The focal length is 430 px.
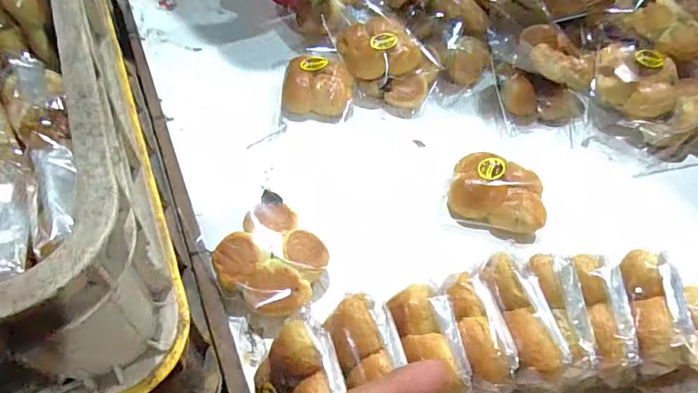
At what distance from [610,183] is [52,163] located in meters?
0.623

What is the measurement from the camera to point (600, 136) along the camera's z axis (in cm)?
60.8

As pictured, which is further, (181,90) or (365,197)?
(181,90)

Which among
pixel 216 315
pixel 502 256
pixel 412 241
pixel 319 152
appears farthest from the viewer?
pixel 319 152

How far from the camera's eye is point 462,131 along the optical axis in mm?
609

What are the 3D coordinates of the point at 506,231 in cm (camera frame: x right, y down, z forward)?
(18.4, 4.1, 50.2)

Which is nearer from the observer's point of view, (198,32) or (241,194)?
(241,194)

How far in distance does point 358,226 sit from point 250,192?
140 mm

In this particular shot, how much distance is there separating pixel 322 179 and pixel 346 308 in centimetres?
24.9

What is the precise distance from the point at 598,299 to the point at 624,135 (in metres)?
0.334

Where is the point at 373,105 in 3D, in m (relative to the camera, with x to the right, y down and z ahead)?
(0.035, -0.133, 0.625)

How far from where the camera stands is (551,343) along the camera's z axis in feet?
1.059

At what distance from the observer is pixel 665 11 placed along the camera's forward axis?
2.083 feet

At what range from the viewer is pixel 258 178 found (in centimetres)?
54.7

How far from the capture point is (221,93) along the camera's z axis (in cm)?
65.9

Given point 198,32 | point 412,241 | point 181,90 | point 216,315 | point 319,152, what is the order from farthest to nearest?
point 198,32
point 181,90
point 319,152
point 412,241
point 216,315

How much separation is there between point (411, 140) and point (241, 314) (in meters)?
0.328

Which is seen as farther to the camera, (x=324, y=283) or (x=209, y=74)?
(x=209, y=74)

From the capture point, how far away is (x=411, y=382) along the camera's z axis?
184mm

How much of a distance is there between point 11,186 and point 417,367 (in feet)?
0.770

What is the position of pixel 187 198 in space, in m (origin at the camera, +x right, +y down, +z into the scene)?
(-0.197, 0.002, 0.526)

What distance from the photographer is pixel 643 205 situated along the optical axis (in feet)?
1.859

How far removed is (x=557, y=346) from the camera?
321mm
